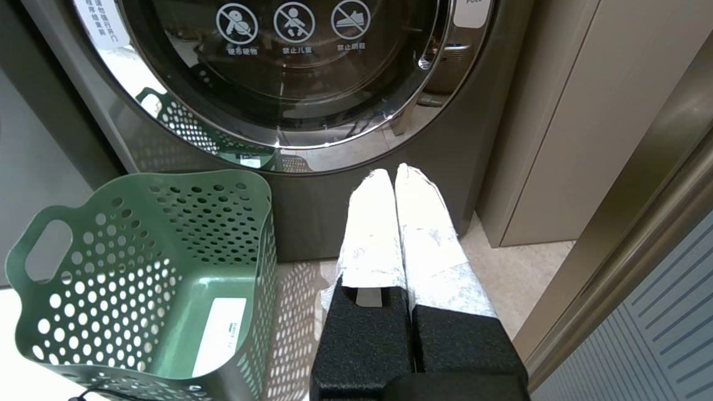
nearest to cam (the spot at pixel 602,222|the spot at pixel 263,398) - The spot at pixel 602,222.
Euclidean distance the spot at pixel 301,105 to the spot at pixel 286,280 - 40.9 cm.
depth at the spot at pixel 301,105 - 58.9 cm.
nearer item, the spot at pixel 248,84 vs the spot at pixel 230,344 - The spot at pixel 248,84.
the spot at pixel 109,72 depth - 53.4 cm.
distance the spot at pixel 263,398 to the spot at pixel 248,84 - 52.5 cm.
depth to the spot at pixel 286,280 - 85.1 cm.
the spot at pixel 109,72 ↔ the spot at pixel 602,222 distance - 61.6 cm.
